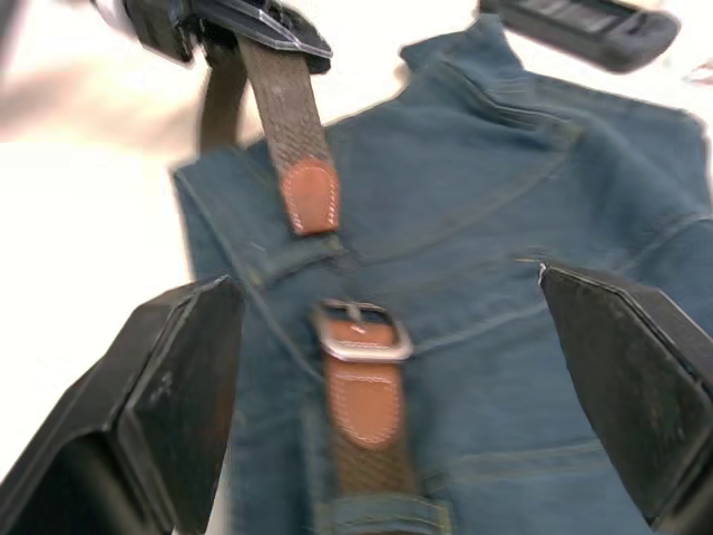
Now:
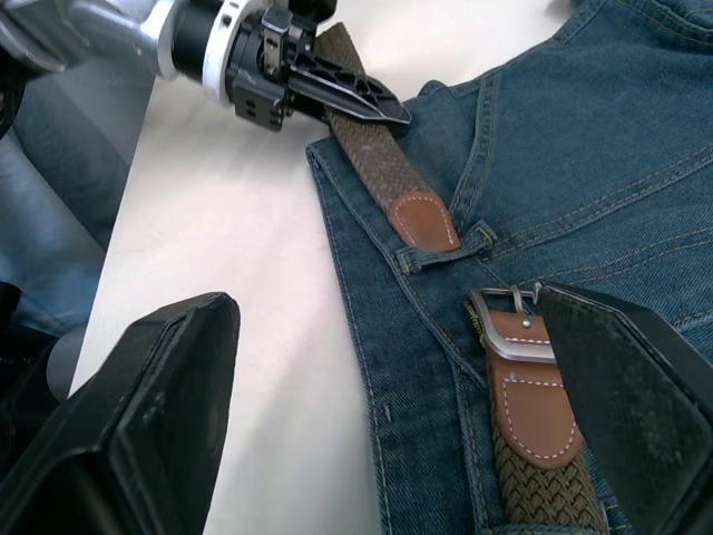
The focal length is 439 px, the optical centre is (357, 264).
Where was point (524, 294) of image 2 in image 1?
[361, 306]
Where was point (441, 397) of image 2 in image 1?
[286, 399]
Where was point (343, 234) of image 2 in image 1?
[198, 253]
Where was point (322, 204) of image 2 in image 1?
[177, 224]
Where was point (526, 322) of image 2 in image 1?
[361, 329]
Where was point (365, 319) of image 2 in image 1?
hidden
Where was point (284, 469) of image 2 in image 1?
hidden
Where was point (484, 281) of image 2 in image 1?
[327, 297]
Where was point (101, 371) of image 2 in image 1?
on the gripper
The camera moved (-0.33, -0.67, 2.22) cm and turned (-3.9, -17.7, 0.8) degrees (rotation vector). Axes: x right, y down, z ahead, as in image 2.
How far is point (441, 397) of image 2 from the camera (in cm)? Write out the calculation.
In image 1: (286, 399)
Lens distortion: small
Without the rotation = (286, 399) rotated by (3.9, 17.7, -0.8) degrees = (424, 367)
Shift in y = 367 − 397 = -30 px
Pixels from centre = 367 − 264 = 103 px
Depth = (focal length × move down − pixels from centre × move ahead) / shift = (439 × (-0.67) − 103 × 2.22) / (-30) = (-294.13 − 228.66) / (-30) = -522.79 / (-30) = 17.4 cm
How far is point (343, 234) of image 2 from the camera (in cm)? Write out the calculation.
In image 1: (198, 253)
Lens distortion: small
Without the rotation = (198, 253) rotated by (3.9, 17.7, -0.8) degrees = (339, 225)
Shift in y = 225 − 234 = -9 px, too small to triangulate
Depth ≈ 23.2 cm
